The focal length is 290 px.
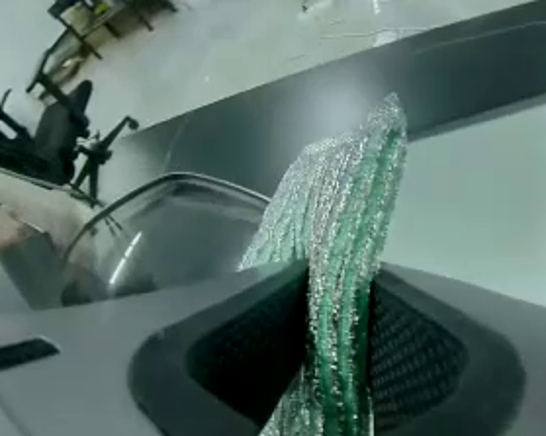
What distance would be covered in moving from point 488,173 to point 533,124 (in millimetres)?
43

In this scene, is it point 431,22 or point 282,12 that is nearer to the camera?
point 431,22

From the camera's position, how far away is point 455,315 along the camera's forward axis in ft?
0.226

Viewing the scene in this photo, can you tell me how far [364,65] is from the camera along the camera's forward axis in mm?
184

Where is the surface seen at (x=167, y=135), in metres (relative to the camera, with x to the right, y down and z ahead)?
(-0.102, -0.073, 0.274)

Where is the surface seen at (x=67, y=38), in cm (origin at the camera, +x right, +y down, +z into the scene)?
(-277.3, -202.3, 306.7)

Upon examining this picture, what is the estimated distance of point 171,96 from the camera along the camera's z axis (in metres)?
1.889

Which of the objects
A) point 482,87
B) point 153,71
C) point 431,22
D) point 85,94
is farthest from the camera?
point 153,71

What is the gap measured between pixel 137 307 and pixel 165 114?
1.998m

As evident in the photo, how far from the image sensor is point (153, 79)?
212.9 cm

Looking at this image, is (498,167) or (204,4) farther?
(204,4)

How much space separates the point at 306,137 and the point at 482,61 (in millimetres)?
130

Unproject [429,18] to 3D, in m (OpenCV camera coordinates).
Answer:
(0.758, -0.951, 1.077)

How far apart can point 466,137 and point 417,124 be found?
3.2cm

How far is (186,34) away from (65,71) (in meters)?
2.235

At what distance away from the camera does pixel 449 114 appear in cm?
14.5

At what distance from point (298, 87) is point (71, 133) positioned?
1555mm

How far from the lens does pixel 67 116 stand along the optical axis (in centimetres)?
133.5

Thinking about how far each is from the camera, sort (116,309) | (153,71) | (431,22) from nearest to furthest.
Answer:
(116,309)
(431,22)
(153,71)

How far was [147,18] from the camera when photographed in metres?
2.740

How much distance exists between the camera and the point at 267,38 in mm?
1609

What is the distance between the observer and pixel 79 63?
10.761ft
